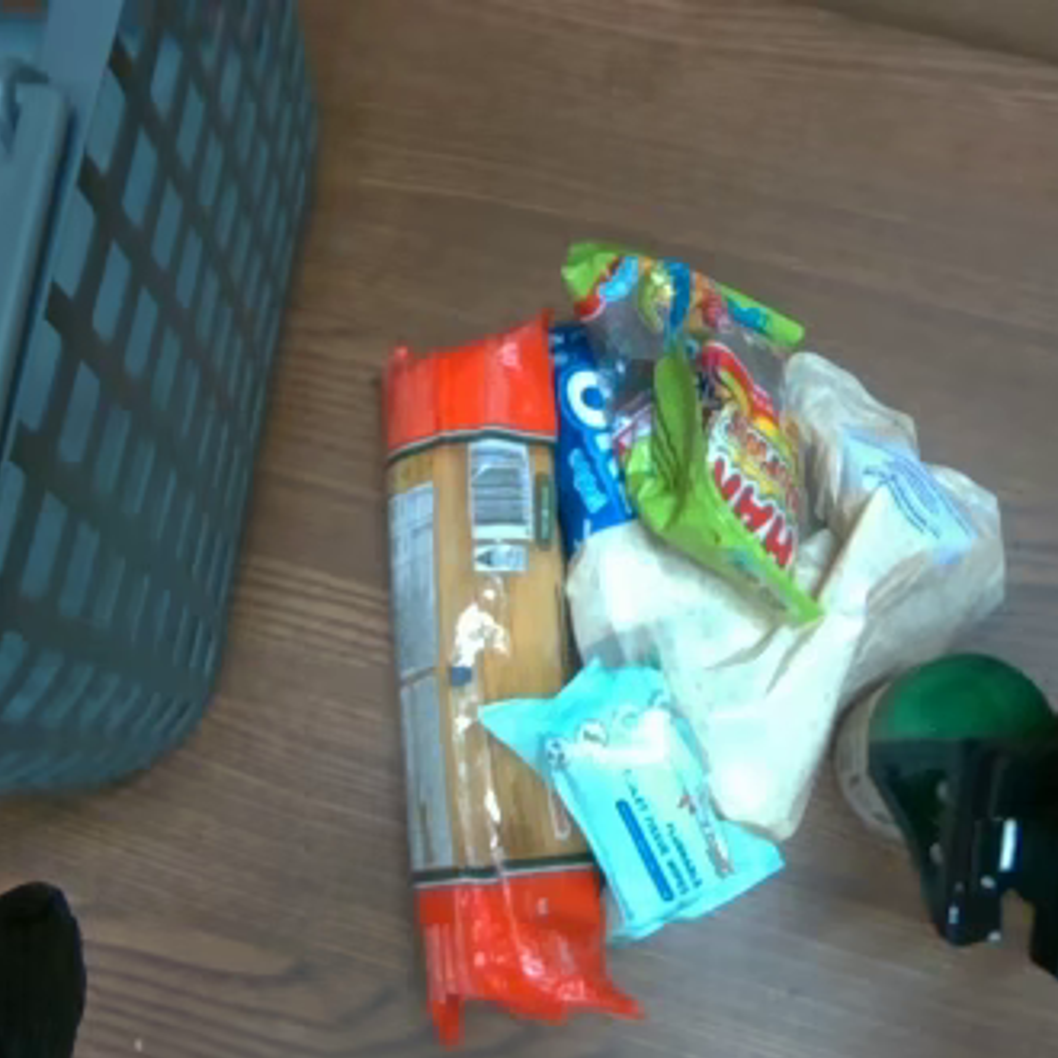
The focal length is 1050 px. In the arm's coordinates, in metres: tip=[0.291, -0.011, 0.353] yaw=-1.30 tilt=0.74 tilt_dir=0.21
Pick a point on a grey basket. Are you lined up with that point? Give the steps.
Grey basket: pixel (4, 235)
Where the gripper would land, going straight down: (565, 896)
Gap right in the picture ≈ -0.120 m
Gap up in the picture ≈ 0.131 m
Picture right, in the arm's axes = (cos(yaw), sin(yaw)) = (cos(-1.30), sin(-1.30)) = (0.267, -0.964)
Picture up, in the arm's axes = (-sin(yaw), cos(yaw)) = (0.964, 0.267)
Move = gap right · picture right + gap up · picture up = -0.120 · (0.267, -0.964) + 0.131 · (0.964, 0.267) = (0.094, 0.151) m
Target = tip + move = (0.291, -0.011) + (0.094, 0.151) = (0.385, 0.140) m
Distance to move = √(0.094² + 0.151²) = 0.178 m
Lined up (within 0.02 m)? 0.178 ≥ 0.02, so no
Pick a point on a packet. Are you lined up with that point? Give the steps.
Packet: pixel (601, 738)
Where the gripper would land, going straight down: (565, 896)
Gap right in the picture ≈ 0.012 m
Gap up in the picture ≈ 0.057 m
Picture right, in the arm's axes = (cos(yaw), sin(yaw)) = (cos(-1.30), sin(-1.30)) = (0.267, -0.964)
Picture up, in the arm's axes = (-sin(yaw), cos(yaw)) = (0.964, 0.267)
Move = gap right · picture right + gap up · picture up = 0.012 · (0.267, -0.964) + 0.057 · (0.964, 0.267) = (0.058, 0.004) m
Target = tip + move = (0.291, -0.011) + (0.058, 0.004) = (0.349, -0.007) m
Distance to move = √(0.058² + 0.004²) = 0.058 m
Lined up (within 0.02 m)? 0.058 ≥ 0.02, so no
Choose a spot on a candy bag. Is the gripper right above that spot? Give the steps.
Candy bag: pixel (694, 341)
Where the gripper would land, going straight down: (565, 896)
Gap right in the picture ≈ 0.046 m
Gap up in the picture ≈ 0.214 m
Picture right, in the arm's axes = (cos(yaw), sin(yaw)) = (cos(-1.30), sin(-1.30)) = (0.267, -0.964)
Picture up, in the arm's axes = (-sin(yaw), cos(yaw)) = (0.964, 0.267)
Move = gap right · picture right + gap up · picture up = 0.046 · (0.267, -0.964) + 0.214 · (0.964, 0.267) = (0.219, 0.013) m
Target = tip + move = (0.291, -0.011) + (0.219, 0.013) = (0.510, 0.002) m
Distance to move = √(0.219² + 0.013²) = 0.219 m
Lined up (within 0.02 m)? 0.219 ≥ 0.02, so no
